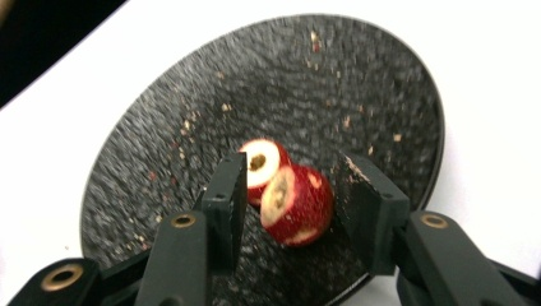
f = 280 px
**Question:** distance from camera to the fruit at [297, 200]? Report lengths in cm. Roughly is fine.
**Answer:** 9 centimetres

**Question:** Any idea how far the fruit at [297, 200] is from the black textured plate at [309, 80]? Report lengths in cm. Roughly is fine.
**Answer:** 10 centimetres

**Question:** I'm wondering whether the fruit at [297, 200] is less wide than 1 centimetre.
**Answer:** no

